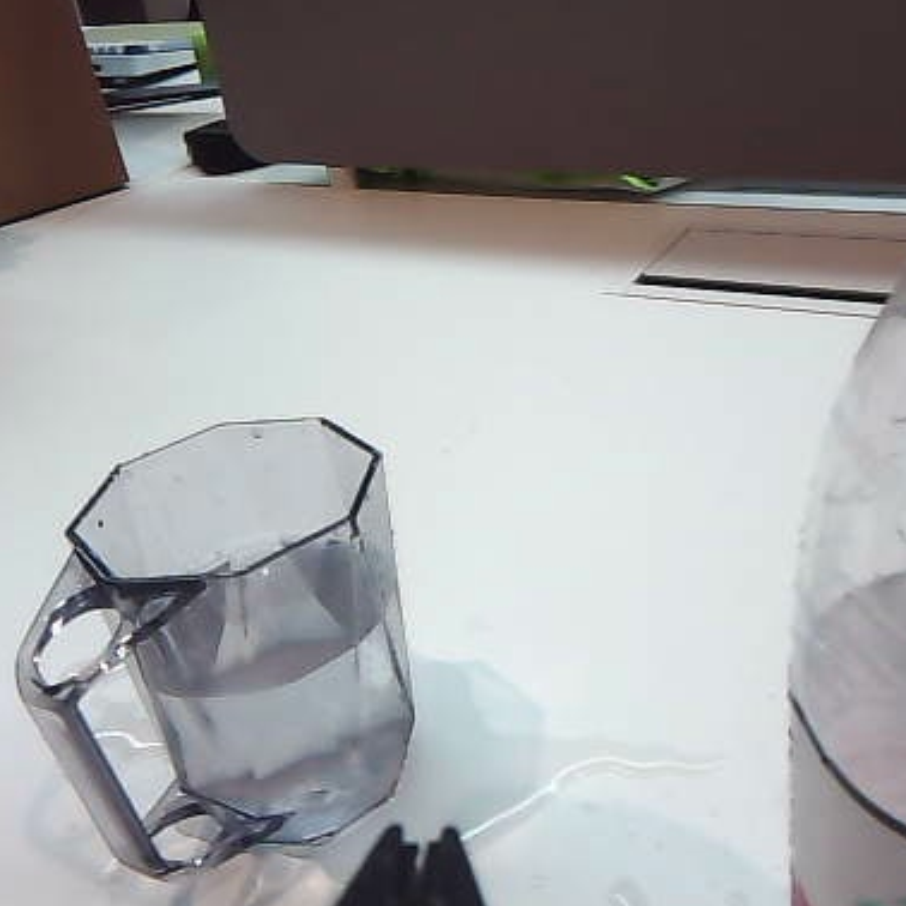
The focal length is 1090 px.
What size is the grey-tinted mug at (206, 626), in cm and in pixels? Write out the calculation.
Real size ≈ 11.7 cm
Edges: (183, 439), (234, 850)
Apparent size = √((234 − 183)² + (850 − 439)²) = 414 px
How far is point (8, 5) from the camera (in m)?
0.848
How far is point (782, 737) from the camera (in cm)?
32.7
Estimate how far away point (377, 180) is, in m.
0.888
